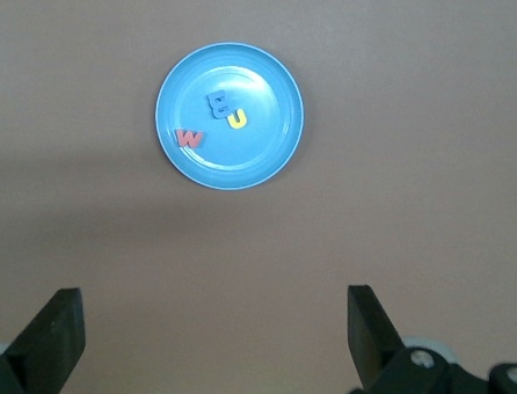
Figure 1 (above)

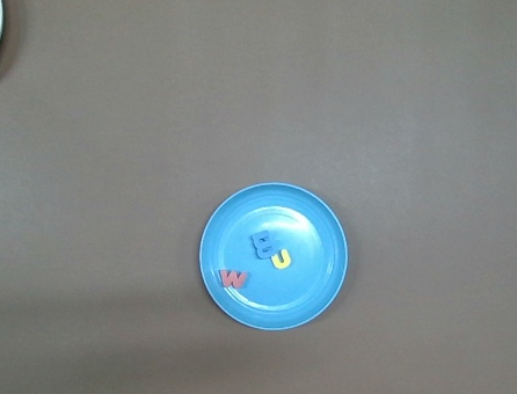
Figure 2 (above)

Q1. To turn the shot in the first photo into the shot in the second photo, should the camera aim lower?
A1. no

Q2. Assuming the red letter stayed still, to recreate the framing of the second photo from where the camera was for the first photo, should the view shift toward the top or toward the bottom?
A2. toward the top

